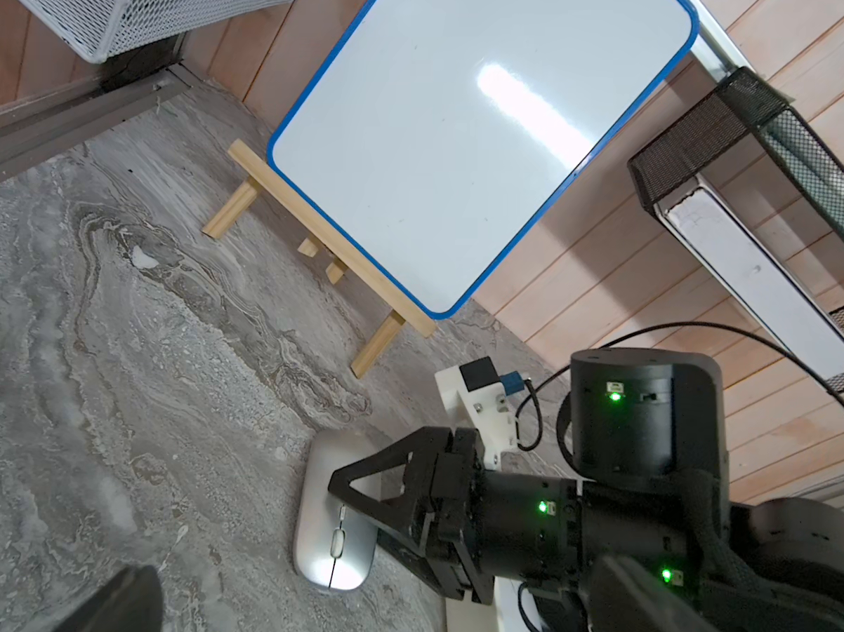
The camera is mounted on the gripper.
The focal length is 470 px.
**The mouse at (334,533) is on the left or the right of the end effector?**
Left.

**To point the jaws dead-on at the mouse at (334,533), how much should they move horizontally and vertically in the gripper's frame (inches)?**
1.1 inches left; 6.8 inches down.

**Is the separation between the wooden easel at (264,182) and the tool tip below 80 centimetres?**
Yes.

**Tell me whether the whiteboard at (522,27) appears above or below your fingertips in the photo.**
Above.

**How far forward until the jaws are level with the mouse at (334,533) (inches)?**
About 6.0 inches.

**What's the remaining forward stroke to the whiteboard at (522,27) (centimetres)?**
About 34.6 centimetres.

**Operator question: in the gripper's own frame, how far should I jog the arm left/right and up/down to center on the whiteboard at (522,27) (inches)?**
4.3 inches right; 4.2 inches up.

